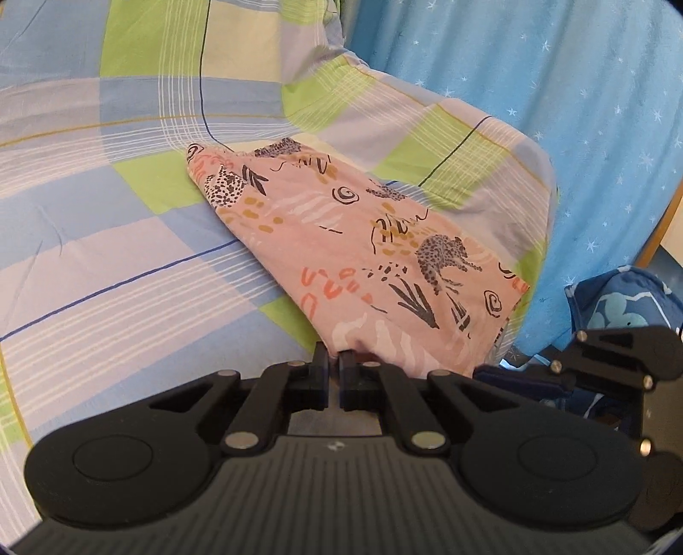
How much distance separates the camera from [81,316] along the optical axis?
0.151 meters

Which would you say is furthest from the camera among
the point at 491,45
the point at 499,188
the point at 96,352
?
the point at 491,45

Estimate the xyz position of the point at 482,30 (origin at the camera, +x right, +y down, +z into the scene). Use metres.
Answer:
(0.320, -0.533, 0.489)

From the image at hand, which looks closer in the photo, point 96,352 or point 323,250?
point 96,352

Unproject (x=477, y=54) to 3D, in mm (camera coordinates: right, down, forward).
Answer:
(310, -482, 525)

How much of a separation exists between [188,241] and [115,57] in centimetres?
32.3

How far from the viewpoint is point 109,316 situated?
0.528 feet

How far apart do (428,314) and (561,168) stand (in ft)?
1.813

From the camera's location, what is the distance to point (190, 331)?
0.580ft

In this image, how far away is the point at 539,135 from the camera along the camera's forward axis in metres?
0.519

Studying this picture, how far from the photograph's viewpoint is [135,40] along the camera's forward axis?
0.286 m

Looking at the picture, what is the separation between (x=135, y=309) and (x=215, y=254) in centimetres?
8.3

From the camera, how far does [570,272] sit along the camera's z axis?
2.034 ft

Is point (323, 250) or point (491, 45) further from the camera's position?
point (491, 45)

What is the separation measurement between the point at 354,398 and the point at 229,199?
23.2 cm

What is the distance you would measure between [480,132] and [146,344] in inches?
20.68

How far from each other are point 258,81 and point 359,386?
56.8 cm

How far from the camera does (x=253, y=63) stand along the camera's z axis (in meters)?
0.468

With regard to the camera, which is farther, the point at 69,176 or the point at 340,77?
the point at 340,77

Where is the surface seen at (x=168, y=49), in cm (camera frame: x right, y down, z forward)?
(-25.1, -33.8, 33.9)

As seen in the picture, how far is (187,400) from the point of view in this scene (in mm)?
79

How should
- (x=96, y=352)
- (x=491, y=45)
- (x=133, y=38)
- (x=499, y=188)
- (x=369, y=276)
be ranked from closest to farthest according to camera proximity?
(x=96, y=352) < (x=369, y=276) < (x=133, y=38) < (x=499, y=188) < (x=491, y=45)

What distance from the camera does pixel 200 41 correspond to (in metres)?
0.374
